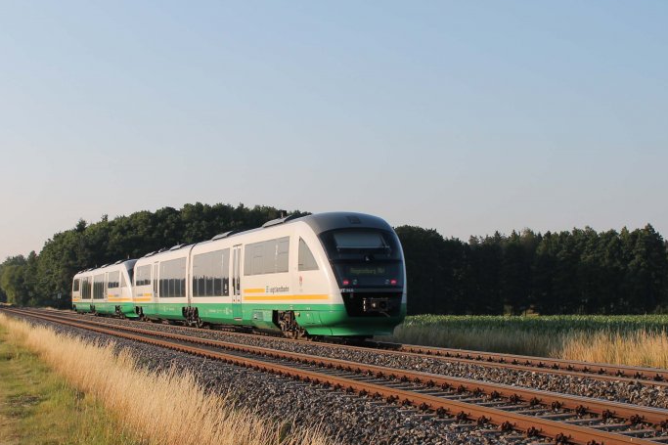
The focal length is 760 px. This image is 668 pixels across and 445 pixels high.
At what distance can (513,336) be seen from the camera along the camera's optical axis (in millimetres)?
22529

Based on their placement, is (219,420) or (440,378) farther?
(440,378)

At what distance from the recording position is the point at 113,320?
45.9 metres

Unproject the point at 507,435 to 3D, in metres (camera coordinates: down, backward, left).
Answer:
(2.30, -8.28, -1.86)

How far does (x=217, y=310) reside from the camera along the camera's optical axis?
28.0m

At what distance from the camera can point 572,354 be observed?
1855cm

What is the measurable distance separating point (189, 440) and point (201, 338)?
1694 centimetres

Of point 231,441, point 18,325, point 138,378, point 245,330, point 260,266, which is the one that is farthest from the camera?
point 18,325

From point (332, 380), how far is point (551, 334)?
1332cm

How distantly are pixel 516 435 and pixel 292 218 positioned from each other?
593 inches

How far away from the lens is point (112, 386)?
42.3 ft

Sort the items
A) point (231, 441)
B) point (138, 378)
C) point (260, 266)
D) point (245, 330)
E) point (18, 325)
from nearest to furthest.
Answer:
point (231, 441), point (138, 378), point (260, 266), point (245, 330), point (18, 325)

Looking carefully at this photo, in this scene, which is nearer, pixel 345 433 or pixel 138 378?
pixel 345 433

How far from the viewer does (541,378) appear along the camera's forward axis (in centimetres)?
1294

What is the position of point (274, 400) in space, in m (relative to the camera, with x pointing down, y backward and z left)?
(2.68, -11.38, 0.90)

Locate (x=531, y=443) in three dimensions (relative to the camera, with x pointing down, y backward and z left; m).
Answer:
(2.24, -7.78, -1.99)

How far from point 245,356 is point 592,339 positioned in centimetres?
886

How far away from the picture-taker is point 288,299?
2178cm

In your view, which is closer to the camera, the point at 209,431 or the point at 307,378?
the point at 209,431

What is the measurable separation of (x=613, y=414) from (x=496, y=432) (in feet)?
5.77

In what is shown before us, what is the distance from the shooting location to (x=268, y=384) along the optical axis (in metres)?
12.8

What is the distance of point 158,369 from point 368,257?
6.82 meters

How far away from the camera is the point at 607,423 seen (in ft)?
28.7
